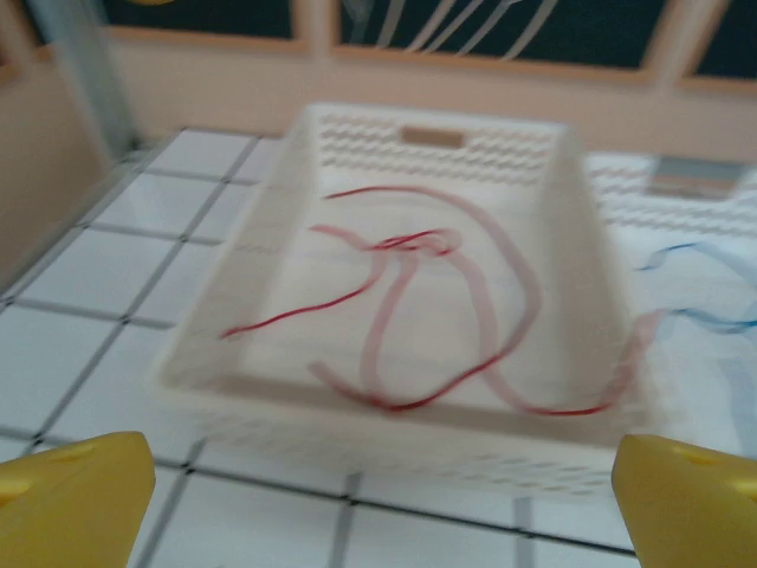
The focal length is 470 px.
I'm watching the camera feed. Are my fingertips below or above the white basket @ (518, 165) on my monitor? below
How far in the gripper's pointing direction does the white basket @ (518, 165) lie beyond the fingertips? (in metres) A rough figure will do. about 0.40 m
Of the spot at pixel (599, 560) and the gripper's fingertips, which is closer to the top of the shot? the gripper's fingertips
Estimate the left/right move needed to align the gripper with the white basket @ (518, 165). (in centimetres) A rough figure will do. 14 cm to the right
